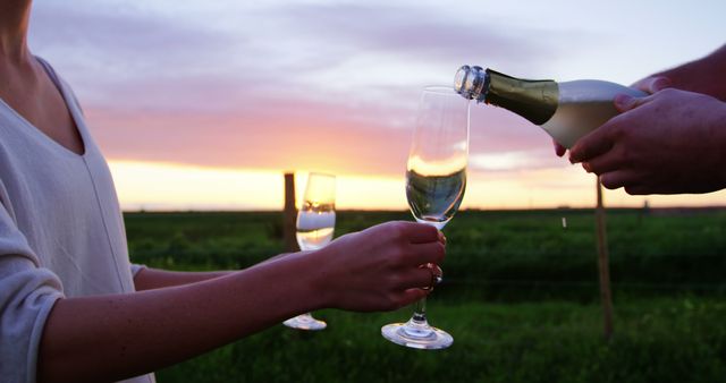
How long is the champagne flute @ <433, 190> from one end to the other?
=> 20.4 cm
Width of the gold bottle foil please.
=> 3.3 cm
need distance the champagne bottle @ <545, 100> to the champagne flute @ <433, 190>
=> 21.6 cm
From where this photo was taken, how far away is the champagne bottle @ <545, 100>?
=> 92.1 cm
